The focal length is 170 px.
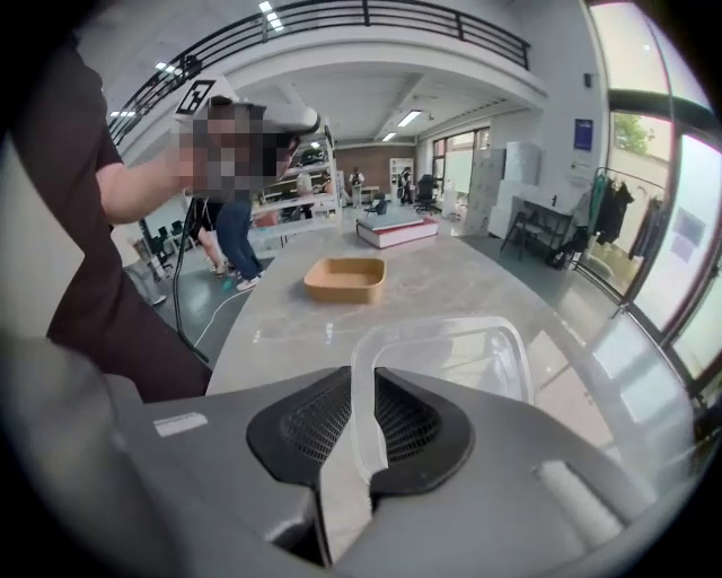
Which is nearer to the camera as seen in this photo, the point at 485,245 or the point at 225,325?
the point at 225,325

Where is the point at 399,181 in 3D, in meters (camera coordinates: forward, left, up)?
(5.335, -1.253, 3.623)

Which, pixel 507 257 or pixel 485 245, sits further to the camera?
pixel 485 245

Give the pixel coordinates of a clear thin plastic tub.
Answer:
[451,362]

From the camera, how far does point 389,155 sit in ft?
16.109

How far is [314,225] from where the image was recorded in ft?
7.727

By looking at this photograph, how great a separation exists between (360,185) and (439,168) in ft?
9.198

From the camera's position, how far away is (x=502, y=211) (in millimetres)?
2292

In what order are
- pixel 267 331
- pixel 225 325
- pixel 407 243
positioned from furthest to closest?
pixel 225 325 → pixel 407 243 → pixel 267 331

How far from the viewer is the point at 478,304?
0.988ft

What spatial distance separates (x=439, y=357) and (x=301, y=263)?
444 millimetres

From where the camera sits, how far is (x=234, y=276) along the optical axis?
1986 millimetres

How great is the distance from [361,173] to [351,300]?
6172 millimetres

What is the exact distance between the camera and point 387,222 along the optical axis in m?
0.573

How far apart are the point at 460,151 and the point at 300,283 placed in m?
5.887

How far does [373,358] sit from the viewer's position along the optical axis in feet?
0.796

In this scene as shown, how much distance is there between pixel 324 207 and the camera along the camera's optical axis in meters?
3.106

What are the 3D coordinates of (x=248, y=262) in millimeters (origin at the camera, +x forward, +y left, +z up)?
(1648, 1264, 246)
